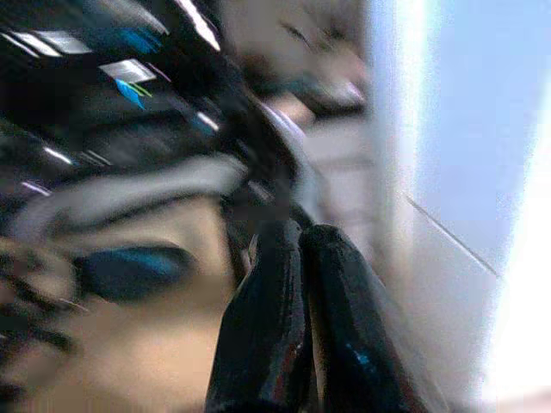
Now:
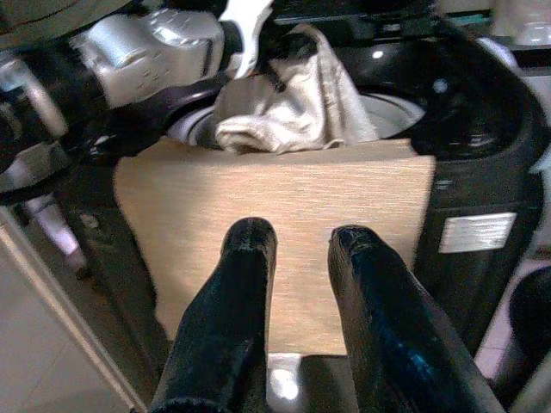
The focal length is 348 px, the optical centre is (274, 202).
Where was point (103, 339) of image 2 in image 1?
out of view
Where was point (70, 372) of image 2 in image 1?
out of view
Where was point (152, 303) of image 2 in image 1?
out of view
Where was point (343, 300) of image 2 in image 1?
on the gripper
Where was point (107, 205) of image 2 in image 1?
out of view
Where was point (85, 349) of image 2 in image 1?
out of view
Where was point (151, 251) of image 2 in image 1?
out of view
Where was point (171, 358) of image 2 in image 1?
on the gripper
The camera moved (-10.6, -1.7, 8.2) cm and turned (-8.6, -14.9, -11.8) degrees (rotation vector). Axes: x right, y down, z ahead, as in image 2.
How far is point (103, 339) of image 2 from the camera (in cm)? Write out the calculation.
Match in image 1: out of view, so can't triangulate
Estimated depth: about 61.4 cm
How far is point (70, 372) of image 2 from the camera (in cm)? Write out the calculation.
Match in image 1: out of view, so can't triangulate
Estimated depth: about 58.7 cm
